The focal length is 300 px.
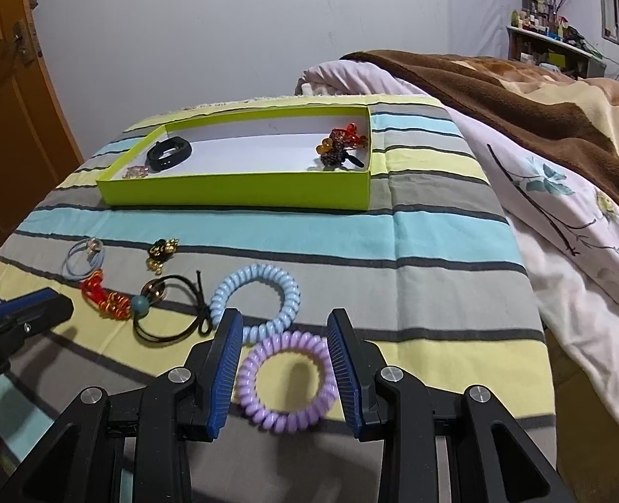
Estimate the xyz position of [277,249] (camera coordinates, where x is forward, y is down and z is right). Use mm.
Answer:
(205, -2, -22)

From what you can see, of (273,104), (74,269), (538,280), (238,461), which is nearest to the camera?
(238,461)

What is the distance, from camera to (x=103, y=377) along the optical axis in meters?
0.138

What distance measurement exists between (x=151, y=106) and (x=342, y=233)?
1.312 metres

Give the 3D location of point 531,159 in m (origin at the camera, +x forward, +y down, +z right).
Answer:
(0.338, -0.129, 0.330)

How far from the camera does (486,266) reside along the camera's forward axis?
17.3 cm

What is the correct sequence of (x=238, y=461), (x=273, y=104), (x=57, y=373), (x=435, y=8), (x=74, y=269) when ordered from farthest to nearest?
(x=435, y=8), (x=273, y=104), (x=74, y=269), (x=57, y=373), (x=238, y=461)

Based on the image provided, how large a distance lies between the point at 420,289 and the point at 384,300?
23 mm

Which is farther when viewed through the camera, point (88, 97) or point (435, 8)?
point (435, 8)

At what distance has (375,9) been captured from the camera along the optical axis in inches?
43.93

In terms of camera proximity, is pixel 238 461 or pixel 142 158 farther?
pixel 142 158

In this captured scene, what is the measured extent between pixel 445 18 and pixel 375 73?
53.32 inches

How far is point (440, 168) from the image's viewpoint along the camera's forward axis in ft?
0.826

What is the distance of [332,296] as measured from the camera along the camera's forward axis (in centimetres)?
17.4

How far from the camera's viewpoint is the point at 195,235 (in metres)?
0.223

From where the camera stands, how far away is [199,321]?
0.544ft

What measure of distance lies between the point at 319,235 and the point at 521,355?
0.155 meters

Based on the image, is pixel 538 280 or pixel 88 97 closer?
pixel 538 280

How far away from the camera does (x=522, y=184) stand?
1.072ft

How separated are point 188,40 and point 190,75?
16.8 centimetres

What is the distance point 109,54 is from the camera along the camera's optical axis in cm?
85.4

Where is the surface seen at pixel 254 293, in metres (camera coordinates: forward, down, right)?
(0.180, 0.026, -0.033)

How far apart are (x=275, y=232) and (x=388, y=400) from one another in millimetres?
161
